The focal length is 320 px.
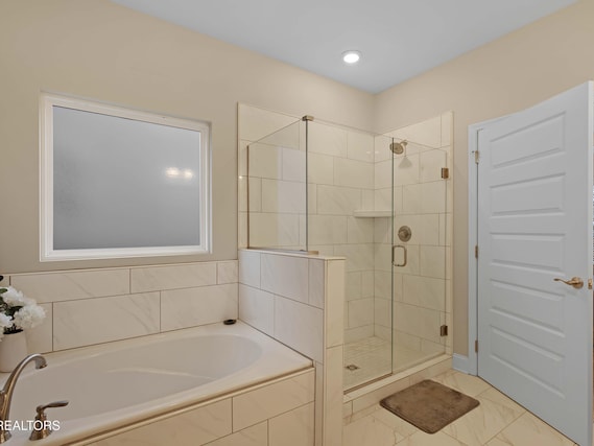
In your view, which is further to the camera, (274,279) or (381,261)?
(381,261)

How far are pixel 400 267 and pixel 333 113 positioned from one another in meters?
1.59

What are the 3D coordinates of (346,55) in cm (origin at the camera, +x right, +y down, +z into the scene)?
(41, -138, 262)

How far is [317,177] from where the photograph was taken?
279 centimetres

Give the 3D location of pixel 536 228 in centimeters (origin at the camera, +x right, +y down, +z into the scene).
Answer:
(154, 3, 203)

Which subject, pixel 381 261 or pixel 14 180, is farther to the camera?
pixel 381 261

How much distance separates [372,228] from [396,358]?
3.81 ft

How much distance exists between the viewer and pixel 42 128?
6.30 ft

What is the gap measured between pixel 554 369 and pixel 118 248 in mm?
2888

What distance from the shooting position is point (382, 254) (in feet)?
9.44

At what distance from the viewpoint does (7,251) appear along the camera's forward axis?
1769mm

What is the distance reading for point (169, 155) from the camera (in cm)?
238

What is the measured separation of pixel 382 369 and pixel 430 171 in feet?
5.56

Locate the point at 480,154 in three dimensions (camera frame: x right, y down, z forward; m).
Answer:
(1.45, -0.54, 2.49)

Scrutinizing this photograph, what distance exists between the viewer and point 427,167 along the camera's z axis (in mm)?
2803

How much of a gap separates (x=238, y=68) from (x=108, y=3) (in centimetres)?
90

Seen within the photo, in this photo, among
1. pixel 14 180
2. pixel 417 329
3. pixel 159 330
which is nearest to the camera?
pixel 14 180

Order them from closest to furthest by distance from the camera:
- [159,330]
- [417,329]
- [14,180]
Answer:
[14,180], [159,330], [417,329]

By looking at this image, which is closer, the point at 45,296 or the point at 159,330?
the point at 45,296

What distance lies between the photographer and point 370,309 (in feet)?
9.68

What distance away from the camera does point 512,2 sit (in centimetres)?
201

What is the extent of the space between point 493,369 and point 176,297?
239 centimetres

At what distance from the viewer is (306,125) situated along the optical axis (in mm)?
2320
